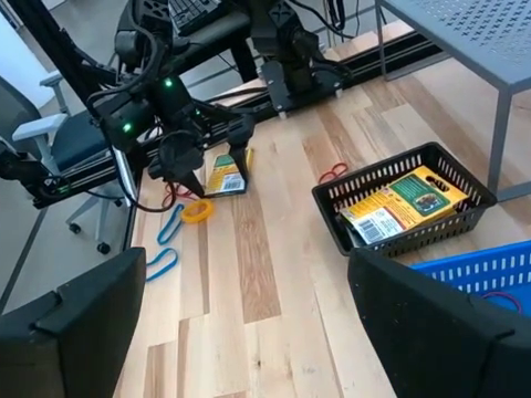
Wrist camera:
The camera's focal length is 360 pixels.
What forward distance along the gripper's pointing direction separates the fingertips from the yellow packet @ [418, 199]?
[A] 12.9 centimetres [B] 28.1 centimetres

[B] 28.1 centimetres

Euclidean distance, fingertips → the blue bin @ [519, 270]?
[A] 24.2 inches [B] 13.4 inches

[B] 13.4 inches

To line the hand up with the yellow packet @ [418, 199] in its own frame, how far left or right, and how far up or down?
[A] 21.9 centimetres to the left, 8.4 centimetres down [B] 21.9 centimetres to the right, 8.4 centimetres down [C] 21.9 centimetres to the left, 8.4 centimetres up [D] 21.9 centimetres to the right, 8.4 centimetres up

[B] 21.9 centimetres to the right, 8.4 centimetres down

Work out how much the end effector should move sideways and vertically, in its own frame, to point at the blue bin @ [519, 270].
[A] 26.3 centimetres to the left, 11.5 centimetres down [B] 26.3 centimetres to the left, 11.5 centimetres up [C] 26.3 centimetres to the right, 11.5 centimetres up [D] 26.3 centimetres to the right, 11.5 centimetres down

[D] 26.3 centimetres to the right, 11.5 centimetres down

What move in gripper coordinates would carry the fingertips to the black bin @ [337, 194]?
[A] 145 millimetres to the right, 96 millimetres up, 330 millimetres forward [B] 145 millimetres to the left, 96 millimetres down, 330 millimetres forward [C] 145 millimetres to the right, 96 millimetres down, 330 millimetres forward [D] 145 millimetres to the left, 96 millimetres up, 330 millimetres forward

[C] 145 millimetres to the right, 96 millimetres down, 330 millimetres forward

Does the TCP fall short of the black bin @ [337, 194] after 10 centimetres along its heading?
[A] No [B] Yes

[B] Yes

